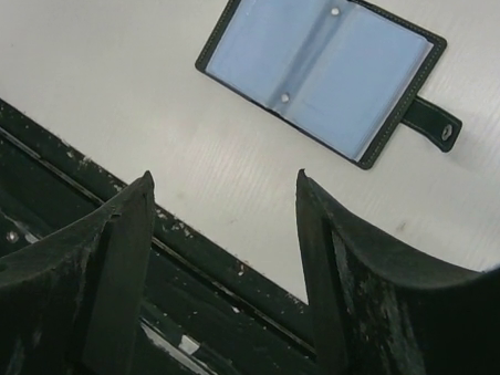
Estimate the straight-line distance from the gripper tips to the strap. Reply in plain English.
Around 19.1 centimeters to the strap.
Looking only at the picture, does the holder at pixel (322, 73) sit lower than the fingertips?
No.
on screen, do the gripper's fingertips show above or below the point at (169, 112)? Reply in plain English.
In the 2D image, the gripper's fingertips are below the point at (169, 112).
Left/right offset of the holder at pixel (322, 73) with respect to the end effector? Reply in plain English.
Looks like 6.5 centimeters right.
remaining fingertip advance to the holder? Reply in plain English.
It's 15.1 centimeters.
